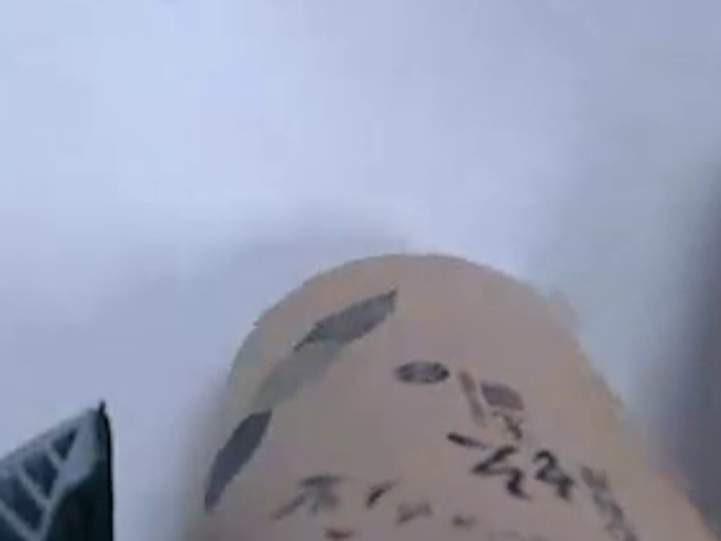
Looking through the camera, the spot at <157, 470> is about 18cm away.
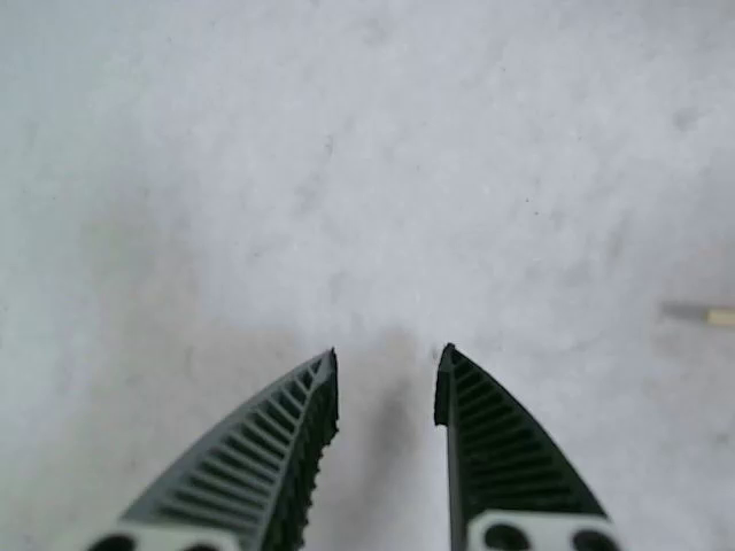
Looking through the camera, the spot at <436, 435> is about 13cm away.
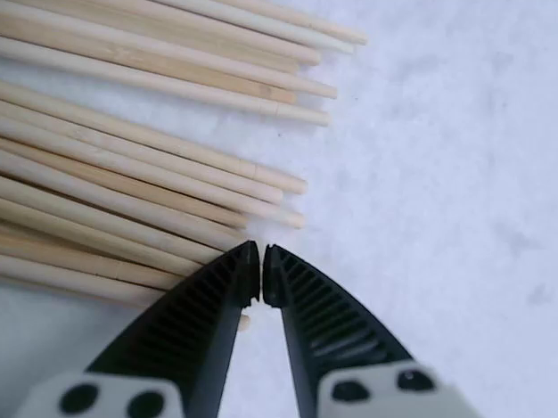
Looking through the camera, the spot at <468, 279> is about 18cm away.
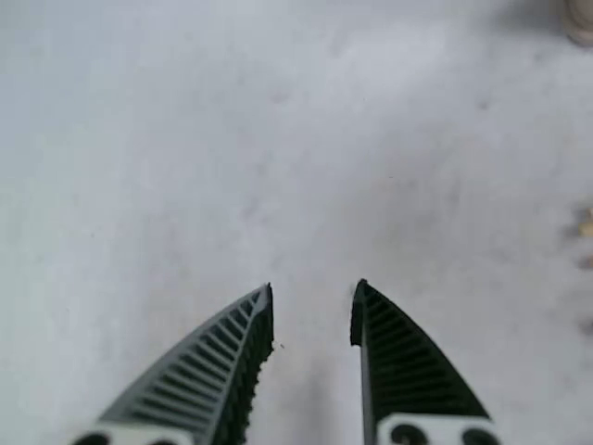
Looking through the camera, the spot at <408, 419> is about 8cm away.
